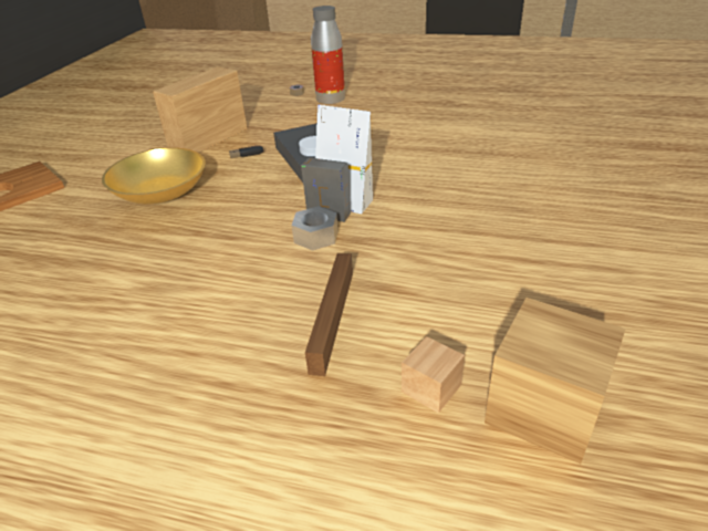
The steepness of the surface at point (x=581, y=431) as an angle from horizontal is 90°.
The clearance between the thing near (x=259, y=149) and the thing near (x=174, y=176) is 0.046 m.
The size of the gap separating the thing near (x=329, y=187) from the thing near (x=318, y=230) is 0.009 m.
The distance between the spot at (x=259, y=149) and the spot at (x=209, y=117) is 0.077 m.
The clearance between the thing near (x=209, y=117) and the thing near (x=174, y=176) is 0.026 m.
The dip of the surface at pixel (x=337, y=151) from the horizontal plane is 74°.
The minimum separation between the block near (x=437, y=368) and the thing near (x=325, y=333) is 0.054 m.
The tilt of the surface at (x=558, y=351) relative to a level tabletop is 0°.
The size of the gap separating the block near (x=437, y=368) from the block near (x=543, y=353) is 0.024 m.
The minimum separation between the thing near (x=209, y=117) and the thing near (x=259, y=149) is 0.043 m.
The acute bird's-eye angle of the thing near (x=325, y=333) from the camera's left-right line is 80°.
